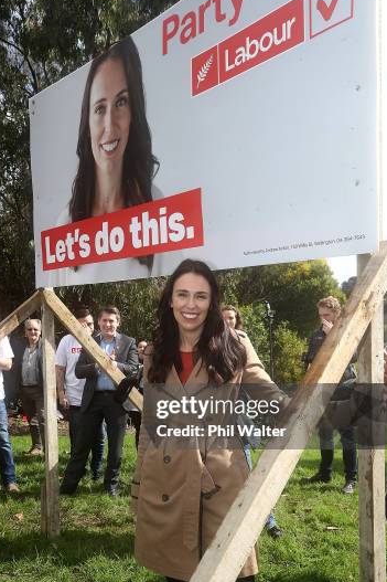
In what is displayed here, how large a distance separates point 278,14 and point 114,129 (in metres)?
1.51

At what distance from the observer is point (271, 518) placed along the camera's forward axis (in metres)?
4.34

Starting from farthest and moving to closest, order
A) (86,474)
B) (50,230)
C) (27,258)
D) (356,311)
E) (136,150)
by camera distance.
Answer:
(27,258), (86,474), (50,230), (136,150), (356,311)

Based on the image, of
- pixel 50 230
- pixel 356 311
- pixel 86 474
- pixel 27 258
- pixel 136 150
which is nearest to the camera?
pixel 356 311

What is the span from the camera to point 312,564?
12.2 feet

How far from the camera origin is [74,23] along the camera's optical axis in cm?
1246

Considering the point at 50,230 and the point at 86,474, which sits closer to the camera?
the point at 50,230

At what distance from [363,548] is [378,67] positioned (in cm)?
194

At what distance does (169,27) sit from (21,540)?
3842mm

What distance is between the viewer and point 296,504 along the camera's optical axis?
5.07 m

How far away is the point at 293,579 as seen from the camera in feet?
11.5

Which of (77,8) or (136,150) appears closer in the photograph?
(136,150)

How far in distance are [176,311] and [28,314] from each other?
2300 millimetres

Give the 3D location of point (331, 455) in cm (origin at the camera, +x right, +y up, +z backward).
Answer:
(154, -184, -587)

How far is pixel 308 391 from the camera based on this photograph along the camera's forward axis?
183 cm

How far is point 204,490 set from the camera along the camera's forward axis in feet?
6.68

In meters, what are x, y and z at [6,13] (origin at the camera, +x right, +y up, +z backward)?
(-4.55, 6.71, -13.02)

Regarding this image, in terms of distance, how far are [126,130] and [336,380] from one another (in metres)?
2.33

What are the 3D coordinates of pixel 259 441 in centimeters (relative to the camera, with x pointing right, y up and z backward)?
(36, -82, -288)

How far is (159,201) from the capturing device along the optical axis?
10.4 feet

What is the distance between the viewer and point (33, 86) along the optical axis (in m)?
13.4

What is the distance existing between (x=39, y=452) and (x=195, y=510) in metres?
6.03

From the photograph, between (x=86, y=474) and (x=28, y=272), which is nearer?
(x=86, y=474)
